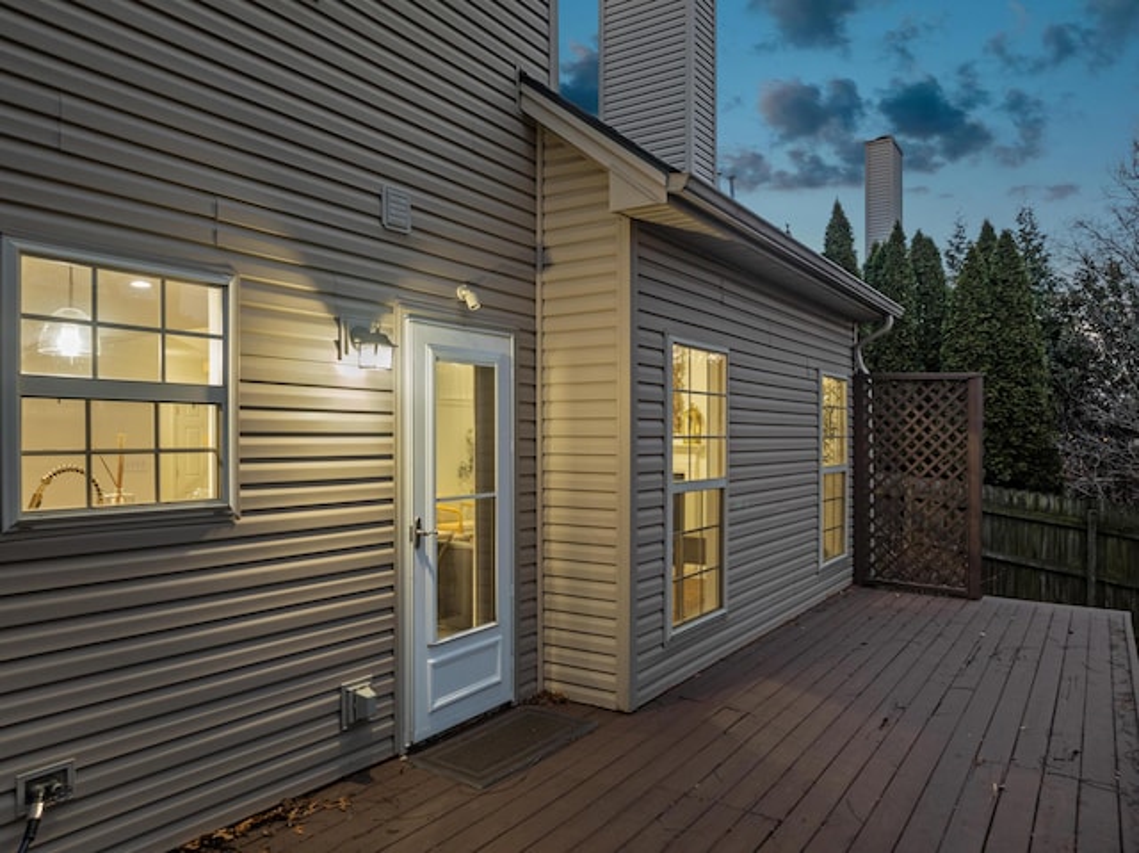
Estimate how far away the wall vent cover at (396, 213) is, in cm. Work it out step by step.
Opposite edges: (396, 188), (396, 233)
Actual size ≈ 19.7 cm
Size in the image = 233 − 188 = 45 px
Focal length ≈ 750 px
Distance = focal length × actual size / size in the image = 750 × 19.7 / 45 = 328.3 cm
